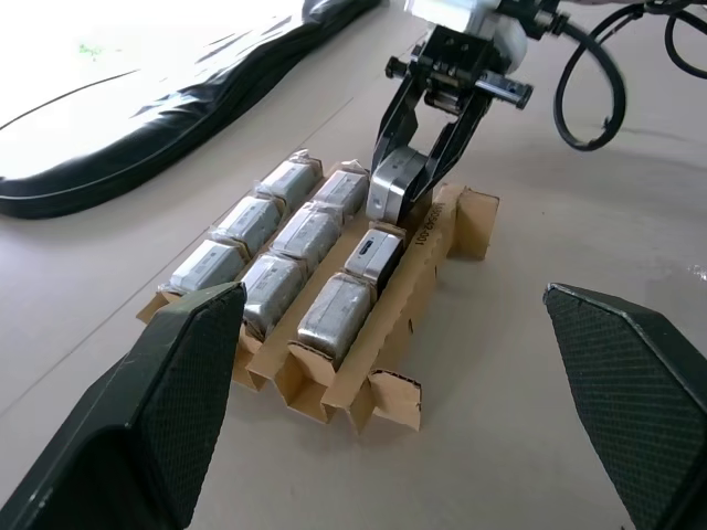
The actual distance between the spot at (66, 373) and the tray near (424, 236) is close to 23.3 cm.
The Euclidean distance from the spot at (281, 446) to the spot at (625, 485) measures 17.9 cm.
From the lens, the tray near (424, 236) is about 26.7 cm away.
From the camera's viewpoint, the farther of the spot at (625, 485) and the spot at (317, 465) is the spot at (317, 465).
